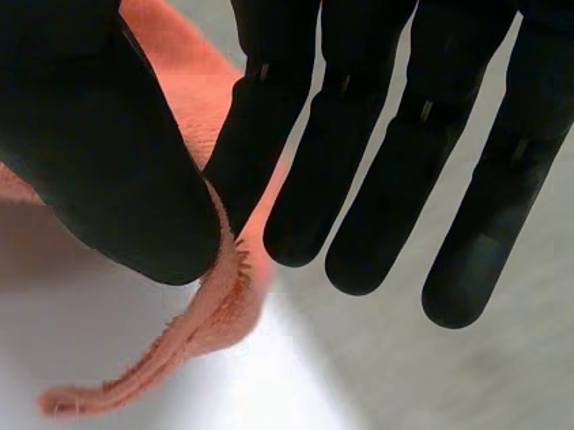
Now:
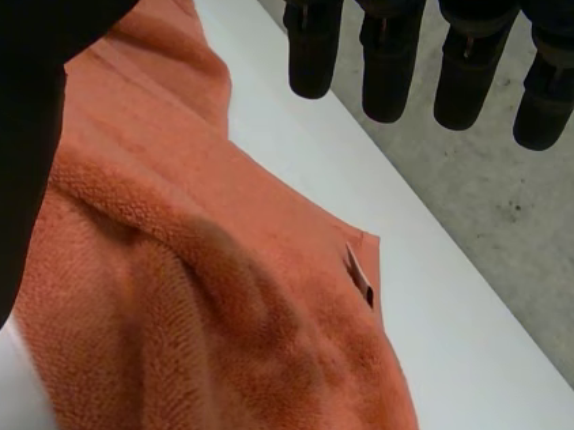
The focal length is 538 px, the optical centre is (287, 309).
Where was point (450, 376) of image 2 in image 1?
[214, 385]
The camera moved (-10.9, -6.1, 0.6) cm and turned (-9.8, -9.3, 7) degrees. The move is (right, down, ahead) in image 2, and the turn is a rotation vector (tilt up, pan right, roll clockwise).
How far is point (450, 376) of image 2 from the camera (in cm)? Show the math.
Same point in image 1: (214, 385)
Lens distortion: small
Without the rotation = (214, 385) rotated by (9.8, 9.3, -7) degrees = (306, 295)
Disparity in x = 306 - 450 = -144 px
Pixels from centre = 306 - 287 = 19 px
Depth = (focal length * move right - pixels from centre * move ahead) / disparity = (538 * (-10.9) - 19 * 0.6) / (-144) = (-5864.2 - 11.4) / (-144) = -5875.6 / (-144) = 40.8 cm
